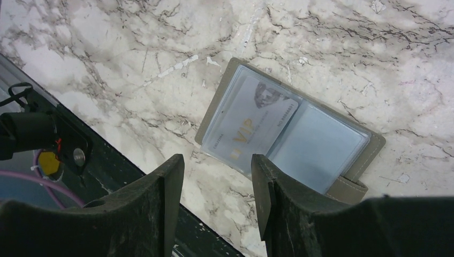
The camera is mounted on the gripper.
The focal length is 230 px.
Operator: With equal real widths, which would appear narrower in the image: the pale credit card at <249, 126> or the black rail at <64, 144>?
Robot: the black rail
Operator: Should the camera pan right to bring the black rail at <64, 144> to the centre of the shot?
Robot: no
Operator: Suppose the grey card holder at <342, 182> gets flicked horizontally so it leaves the picture as soon as possible. Does it go left or right?
Robot: right
Operator: A crop window is centered on the pale credit card at <249, 126>. To re-center it on the black rail at <64, 144>, which way should it slide, left or right?
Robot: left
